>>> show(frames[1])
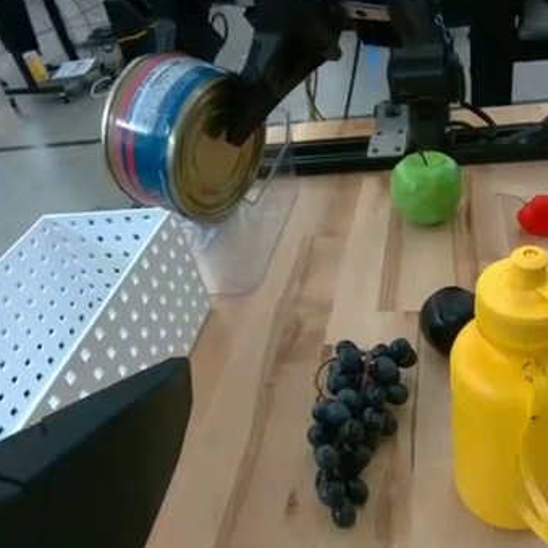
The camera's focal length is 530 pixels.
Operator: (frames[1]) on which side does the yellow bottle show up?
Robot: right
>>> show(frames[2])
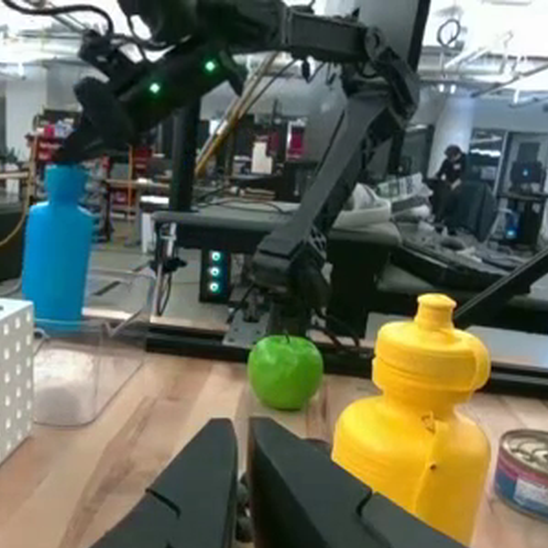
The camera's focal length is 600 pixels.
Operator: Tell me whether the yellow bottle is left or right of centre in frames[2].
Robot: right
